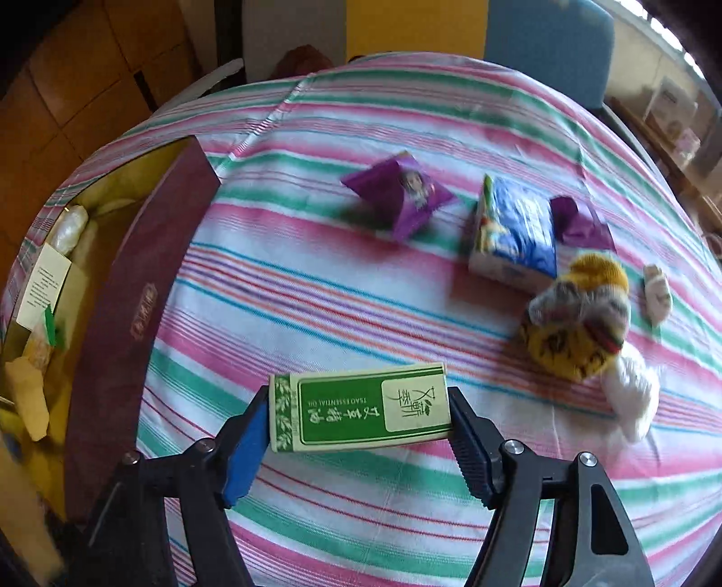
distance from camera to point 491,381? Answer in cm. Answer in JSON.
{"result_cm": 13.0}

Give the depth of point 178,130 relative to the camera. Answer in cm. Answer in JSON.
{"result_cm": 28.0}

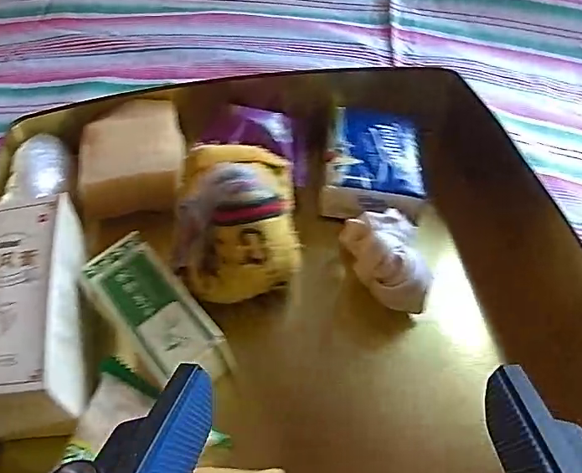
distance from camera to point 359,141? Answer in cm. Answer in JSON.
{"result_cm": 28.0}

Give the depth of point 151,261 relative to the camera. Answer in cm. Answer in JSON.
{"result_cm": 21.7}

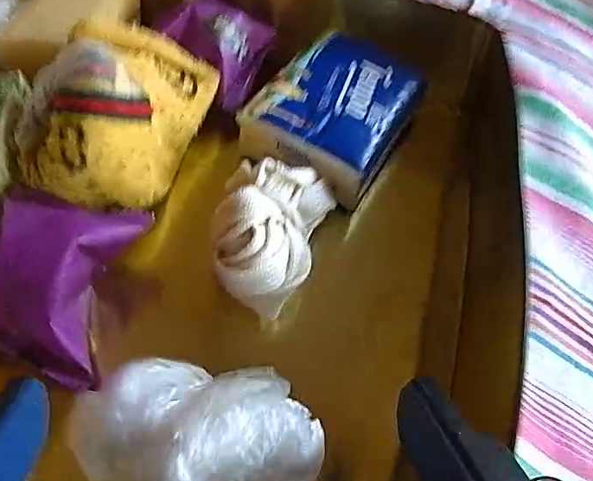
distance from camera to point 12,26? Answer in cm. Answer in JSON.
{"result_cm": 20.7}

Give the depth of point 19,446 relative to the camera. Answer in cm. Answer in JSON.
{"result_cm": 8.9}

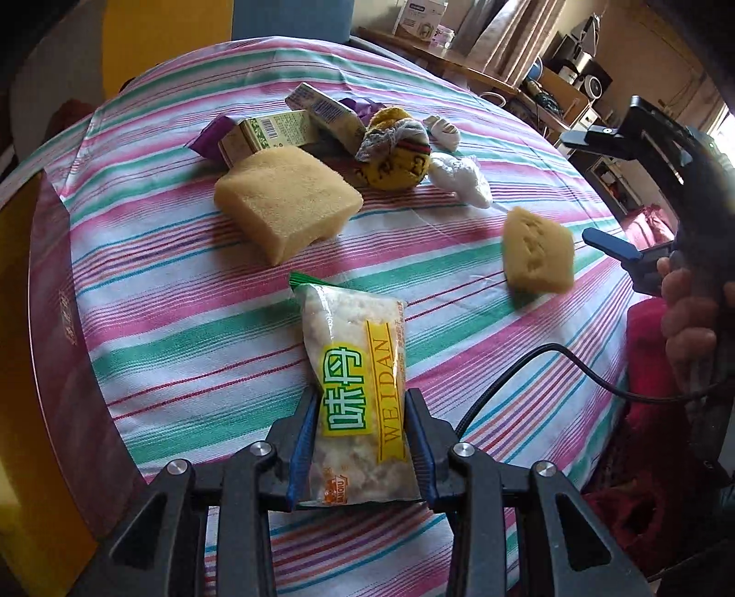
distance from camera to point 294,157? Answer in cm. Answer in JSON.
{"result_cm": 14.3}

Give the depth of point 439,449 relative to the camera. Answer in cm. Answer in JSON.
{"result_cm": 7.7}

